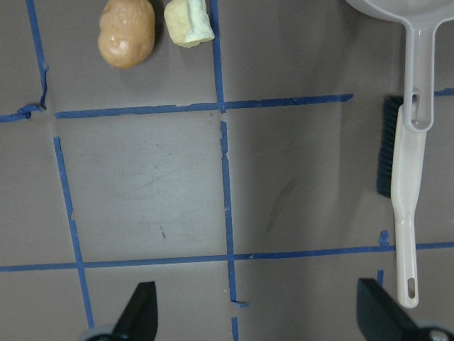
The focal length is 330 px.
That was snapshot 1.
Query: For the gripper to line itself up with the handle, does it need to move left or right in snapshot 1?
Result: right
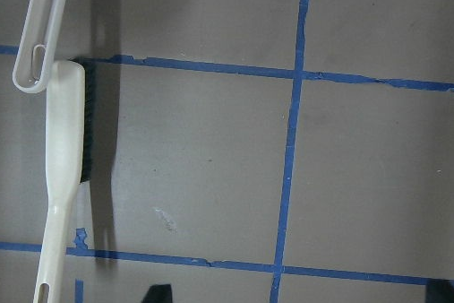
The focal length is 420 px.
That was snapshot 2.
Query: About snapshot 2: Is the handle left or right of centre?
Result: left
